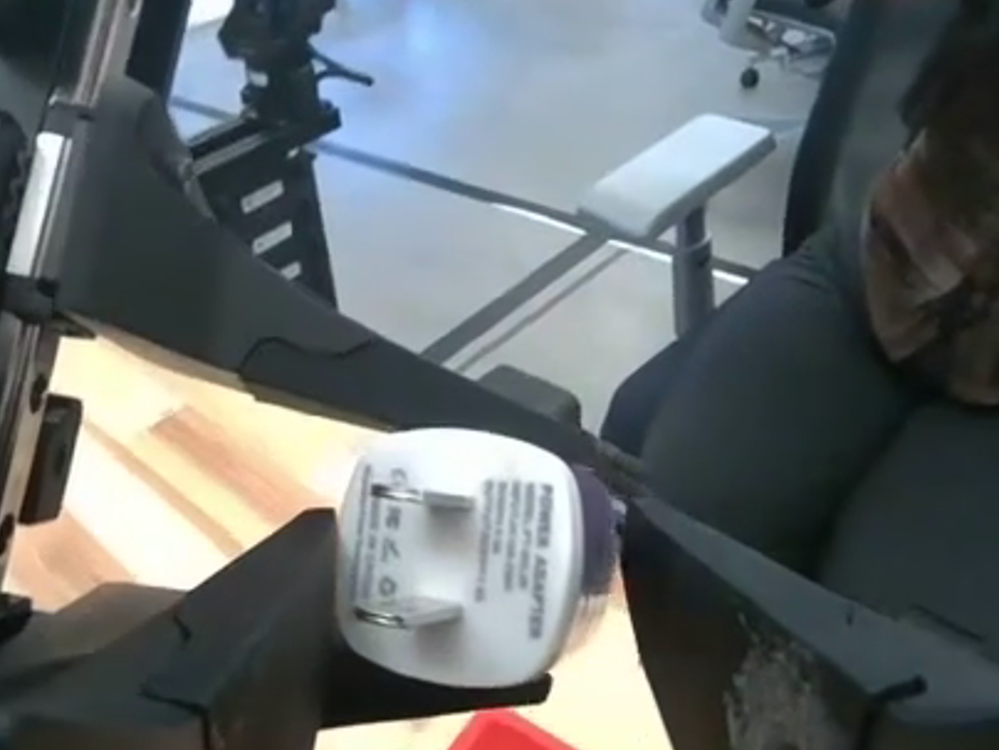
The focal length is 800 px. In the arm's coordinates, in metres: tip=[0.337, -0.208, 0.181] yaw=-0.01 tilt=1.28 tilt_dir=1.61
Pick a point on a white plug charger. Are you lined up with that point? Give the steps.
White plug charger: pixel (471, 558)
Spot straight below the gripper: (490, 534)
Gap right in the image ≈ -0.002 m
Gap up in the image ≈ -0.014 m
Image right, in the arm's axes = (cos(yaw), sin(yaw)) = (cos(-0.01), sin(-0.01)) = (1.000, -0.010)
Image up, in the arm's axes = (-sin(yaw), cos(yaw)) = (0.010, 1.000)
Move = gap right · image right + gap up · image up = -0.002 · (1.000, -0.010) + (-0.014) · (0.010, 1.000) = (-0.002, -0.014) m
Target = tip + move = (0.337, -0.208) + (-0.002, -0.014) = (0.335, -0.222) m
Distance to move = √((-0.002)² + (-0.014)²) = 0.014 m
Lined up (within 0.02 m)? 0.014 < 0.02, so yes
